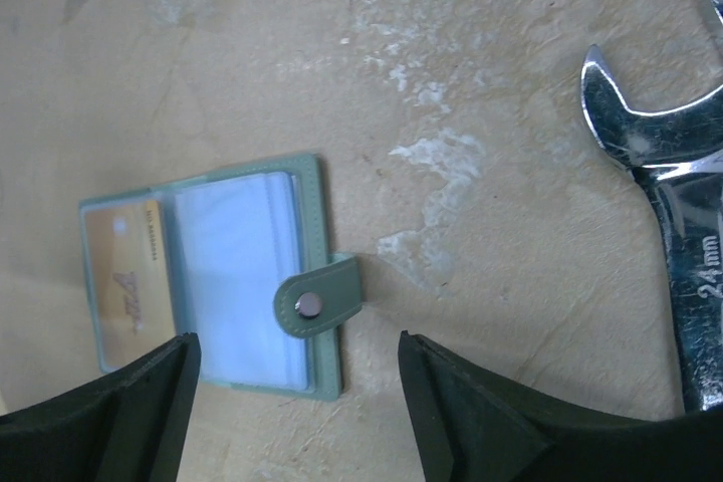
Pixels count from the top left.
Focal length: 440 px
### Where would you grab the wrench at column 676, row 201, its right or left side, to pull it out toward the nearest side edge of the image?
right

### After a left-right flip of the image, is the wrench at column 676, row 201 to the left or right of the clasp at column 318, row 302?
left

